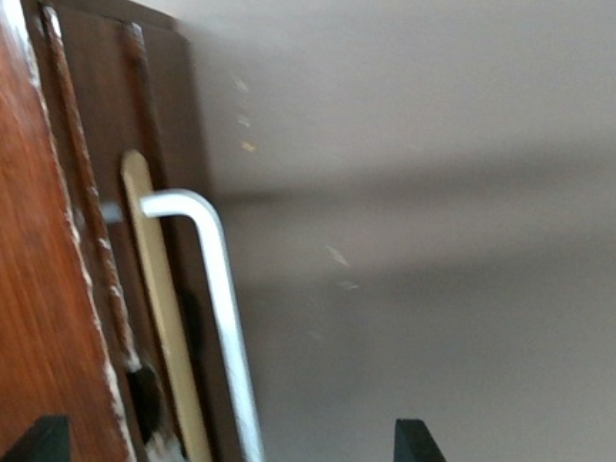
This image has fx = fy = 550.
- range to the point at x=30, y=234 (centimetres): 18.6
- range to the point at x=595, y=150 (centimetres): 38.9
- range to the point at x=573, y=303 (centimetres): 42.0
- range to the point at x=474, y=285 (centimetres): 41.7
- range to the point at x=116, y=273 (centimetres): 20.4
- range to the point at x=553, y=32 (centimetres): 36.8
